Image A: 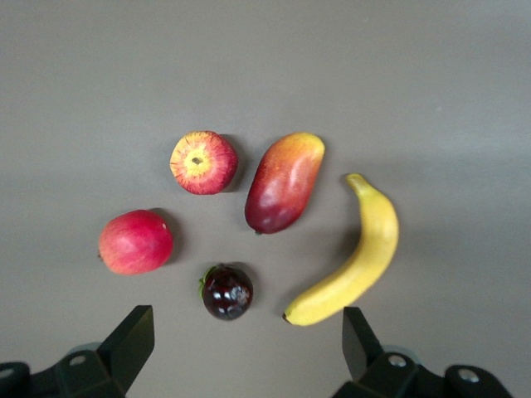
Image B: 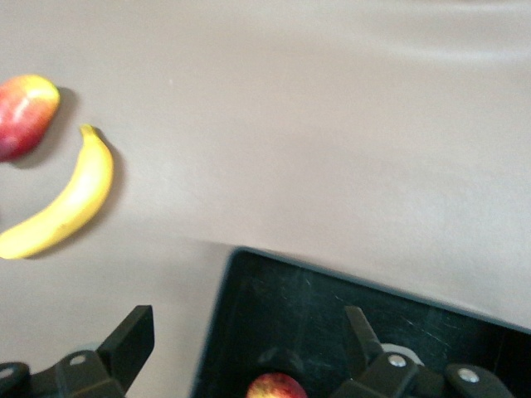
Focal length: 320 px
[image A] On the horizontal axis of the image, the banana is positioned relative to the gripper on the right.
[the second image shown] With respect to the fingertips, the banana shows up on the left side of the frame.
